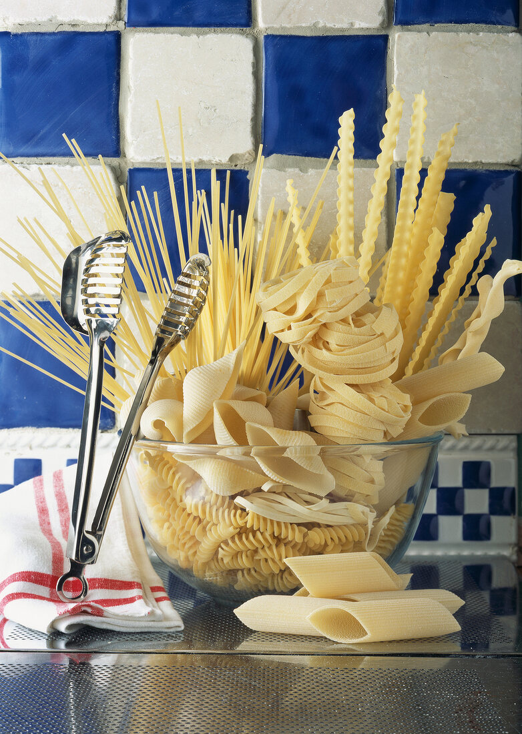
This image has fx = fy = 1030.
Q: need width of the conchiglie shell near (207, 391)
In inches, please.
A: 1.3 in
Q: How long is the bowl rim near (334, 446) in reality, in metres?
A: 0.209 m
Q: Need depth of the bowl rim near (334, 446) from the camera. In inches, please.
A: 27.3 in
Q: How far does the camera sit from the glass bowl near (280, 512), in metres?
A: 0.697 m
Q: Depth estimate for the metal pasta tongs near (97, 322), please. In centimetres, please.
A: 70.4 cm
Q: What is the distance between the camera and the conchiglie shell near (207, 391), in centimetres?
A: 69.9 cm
